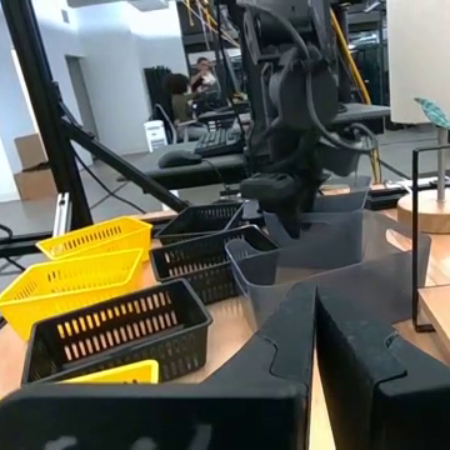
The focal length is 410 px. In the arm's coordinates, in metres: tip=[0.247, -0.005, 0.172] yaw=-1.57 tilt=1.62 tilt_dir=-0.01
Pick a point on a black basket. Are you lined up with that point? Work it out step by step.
Black basket: pixel (149, 324)
Where the gripper would land if lowered straight down: below the image
Offset right in the image ≈ -0.170 m
Offset up in the image ≈ 0.292 m
Image right, in the arm's axes = (cos(yaw), sin(yaw)) = (cos(-1.57), sin(-1.57)) = (0.001, -1.000)
Image up, in the arm's axes = (-sin(yaw), cos(yaw)) = (1.000, 0.001)
Move = offset right · image right + offset up · image up = -0.170 · (0.001, -1.000) + 0.292 · (1.000, 0.001) = (0.292, 0.170) m
Goal = tip + move = (0.247, -0.005) + (0.292, 0.170) = (0.539, 0.165) m
Length of the move = √(0.292² + 0.170²) = 0.338 m
Lined up (within 0.02 m)? 0.338 ≥ 0.02, so no
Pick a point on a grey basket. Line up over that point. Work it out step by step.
Grey basket: pixel (371, 280)
Where the gripper would land if lowered straight down: below the image
Offset right in the image ≈ 0.066 m
Offset up in the image ≈ 0.256 m
Image right, in the arm's axes = (cos(yaw), sin(yaw)) = (cos(-1.57), sin(-1.57)) = (0.001, -1.000)
Image up, in the arm's axes = (-sin(yaw), cos(yaw)) = (1.000, 0.001)
Move = offset right · image right + offset up · image up = 0.066 · (0.001, -1.000) + 0.256 · (1.000, 0.001) = (0.256, -0.066) m
Goal = tip + move = (0.247, -0.005) + (0.256, -0.066) = (0.503, -0.071) m
Length of the move = √(0.256² + (-0.066)²) = 0.264 m
Lined up before the move (within 0.02 m)? 0.264 ≥ 0.02, so no
